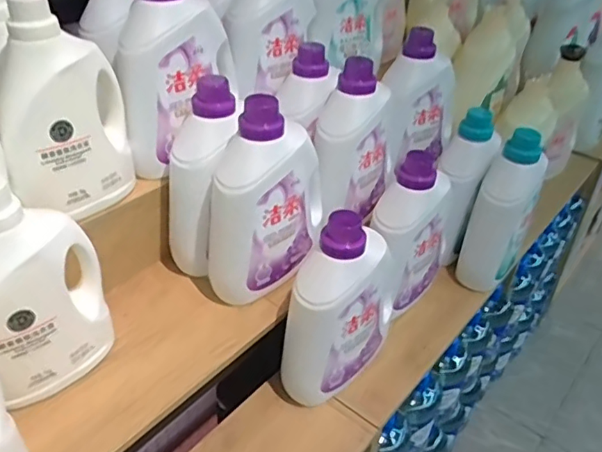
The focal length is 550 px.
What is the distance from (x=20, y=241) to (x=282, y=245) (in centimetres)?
39.2

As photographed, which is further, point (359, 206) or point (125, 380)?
point (359, 206)

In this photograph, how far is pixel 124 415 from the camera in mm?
742

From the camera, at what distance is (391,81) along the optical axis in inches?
45.58

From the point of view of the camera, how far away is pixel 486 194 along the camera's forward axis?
107.2 cm

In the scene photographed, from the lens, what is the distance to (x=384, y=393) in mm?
948

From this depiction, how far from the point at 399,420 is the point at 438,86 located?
2.242 feet

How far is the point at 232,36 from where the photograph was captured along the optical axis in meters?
1.062

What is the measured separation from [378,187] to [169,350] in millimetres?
514

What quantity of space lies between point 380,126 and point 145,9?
17.57 inches

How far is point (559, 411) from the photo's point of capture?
173.6 centimetres

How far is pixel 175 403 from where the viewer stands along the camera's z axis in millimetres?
765

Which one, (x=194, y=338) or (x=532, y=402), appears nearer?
(x=194, y=338)

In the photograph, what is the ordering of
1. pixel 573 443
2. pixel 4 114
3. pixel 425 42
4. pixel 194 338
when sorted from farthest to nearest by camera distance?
pixel 573 443 > pixel 425 42 > pixel 194 338 > pixel 4 114

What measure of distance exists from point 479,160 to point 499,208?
0.514ft

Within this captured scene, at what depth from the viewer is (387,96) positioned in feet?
3.213

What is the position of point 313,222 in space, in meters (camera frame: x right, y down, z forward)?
(0.022, -0.007, 0.958)

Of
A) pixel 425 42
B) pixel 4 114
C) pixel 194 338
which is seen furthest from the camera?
pixel 425 42

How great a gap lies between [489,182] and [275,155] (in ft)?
1.552

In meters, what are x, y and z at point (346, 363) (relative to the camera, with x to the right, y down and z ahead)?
(0.073, 0.221, 0.893)

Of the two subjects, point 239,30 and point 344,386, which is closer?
point 344,386

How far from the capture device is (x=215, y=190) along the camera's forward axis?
2.720ft

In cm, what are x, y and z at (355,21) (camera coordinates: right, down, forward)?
(12.2, -45.8, 123.8)
